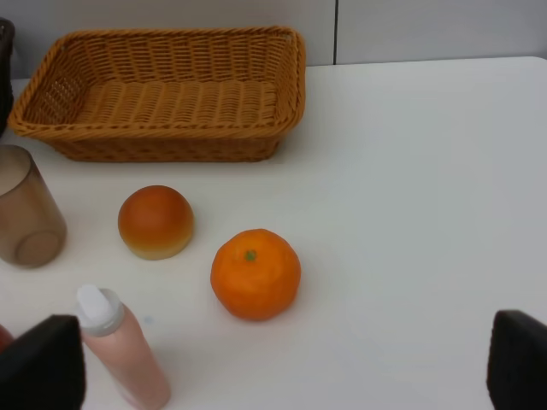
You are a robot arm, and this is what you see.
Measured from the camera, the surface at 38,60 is 67.4 cm away.
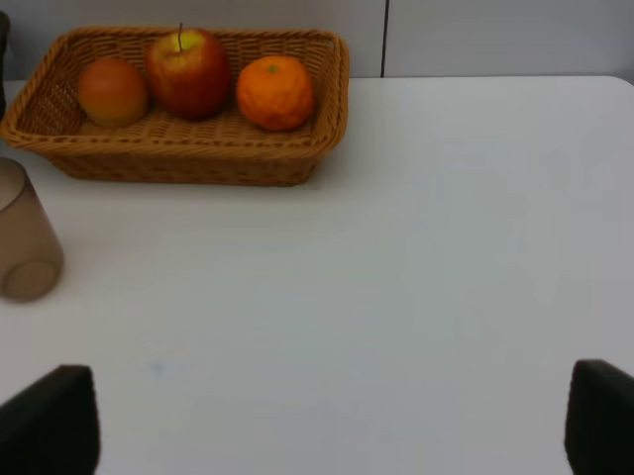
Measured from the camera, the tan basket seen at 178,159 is 52.4 cm away.
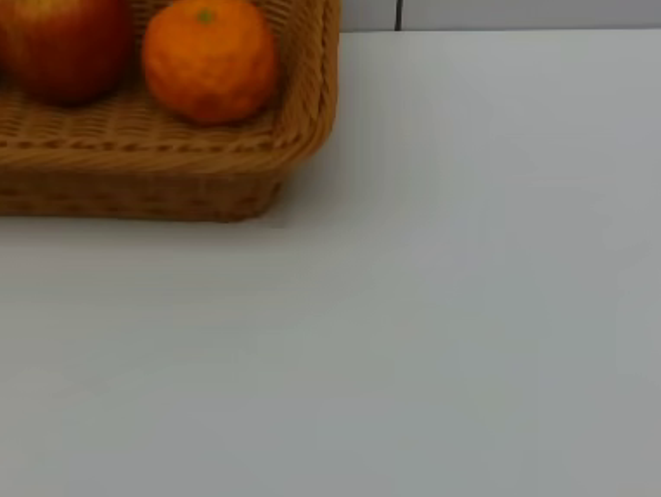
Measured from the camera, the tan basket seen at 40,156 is 49.9 cm away.
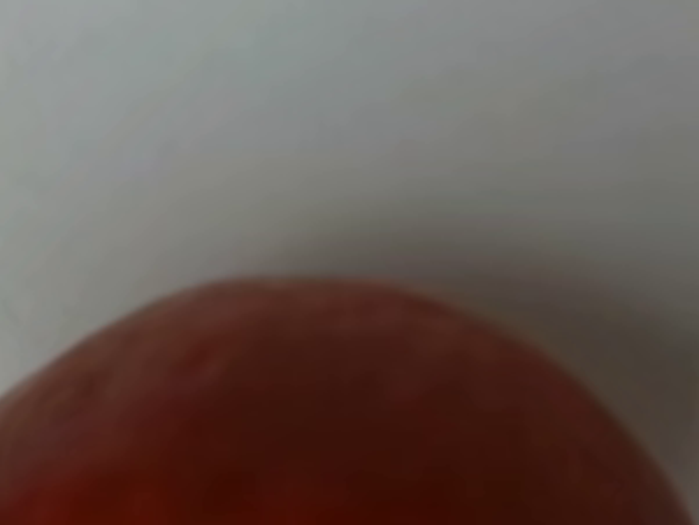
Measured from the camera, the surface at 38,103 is 15.5 cm away.
